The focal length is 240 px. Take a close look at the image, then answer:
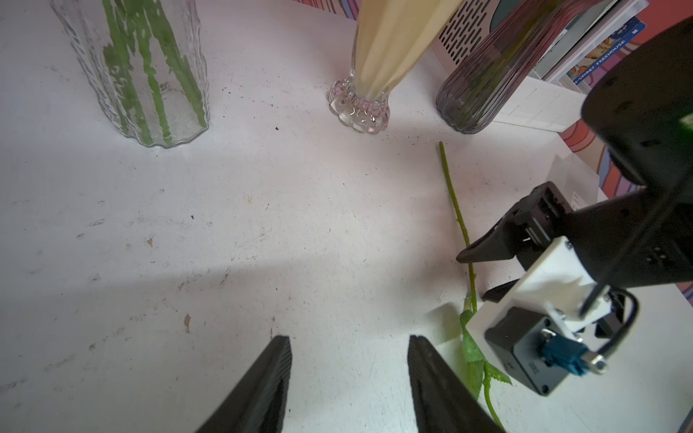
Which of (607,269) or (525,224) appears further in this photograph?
(525,224)

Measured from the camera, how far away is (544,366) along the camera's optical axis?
0.143 meters

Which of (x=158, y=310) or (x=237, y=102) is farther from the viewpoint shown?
(x=237, y=102)

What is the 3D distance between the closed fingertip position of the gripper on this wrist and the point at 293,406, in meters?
0.104

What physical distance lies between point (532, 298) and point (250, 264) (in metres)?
0.202

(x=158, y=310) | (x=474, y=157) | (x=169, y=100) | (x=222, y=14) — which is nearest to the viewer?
(x=158, y=310)

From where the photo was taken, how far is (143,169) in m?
0.197

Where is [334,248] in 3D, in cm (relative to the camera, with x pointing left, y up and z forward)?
(1.2, -3.1, 22.8)

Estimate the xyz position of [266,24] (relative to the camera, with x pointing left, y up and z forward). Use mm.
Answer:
(120, 261, 358)

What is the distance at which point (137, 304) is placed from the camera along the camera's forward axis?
15.7cm

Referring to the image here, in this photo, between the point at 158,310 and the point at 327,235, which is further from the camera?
the point at 327,235

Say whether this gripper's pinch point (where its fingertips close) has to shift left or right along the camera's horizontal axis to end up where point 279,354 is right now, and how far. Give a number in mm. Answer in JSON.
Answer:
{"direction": "left", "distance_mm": 23}

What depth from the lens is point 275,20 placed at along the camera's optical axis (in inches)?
14.70

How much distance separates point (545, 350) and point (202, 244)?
0.788 ft

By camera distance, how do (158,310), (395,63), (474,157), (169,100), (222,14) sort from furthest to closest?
(474,157)
(222,14)
(395,63)
(169,100)
(158,310)

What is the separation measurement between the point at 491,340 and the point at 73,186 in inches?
12.06

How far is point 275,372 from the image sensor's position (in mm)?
78

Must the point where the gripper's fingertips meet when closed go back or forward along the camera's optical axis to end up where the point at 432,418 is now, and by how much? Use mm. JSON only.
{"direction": "back", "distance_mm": 21}

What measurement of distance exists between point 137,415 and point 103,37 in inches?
8.00

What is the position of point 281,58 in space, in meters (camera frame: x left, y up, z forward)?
(0.091, 0.199, 0.333)

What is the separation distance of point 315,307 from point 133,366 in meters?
0.115

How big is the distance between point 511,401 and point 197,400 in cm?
26.0

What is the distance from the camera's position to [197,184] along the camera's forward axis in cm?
20.8

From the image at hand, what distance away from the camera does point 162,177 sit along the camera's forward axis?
20.0 cm

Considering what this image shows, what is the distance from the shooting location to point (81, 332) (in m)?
0.142

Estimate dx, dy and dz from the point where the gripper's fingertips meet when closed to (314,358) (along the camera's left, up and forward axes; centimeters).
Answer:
(2.4, -5.1, 8.5)

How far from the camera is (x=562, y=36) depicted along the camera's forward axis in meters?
0.401
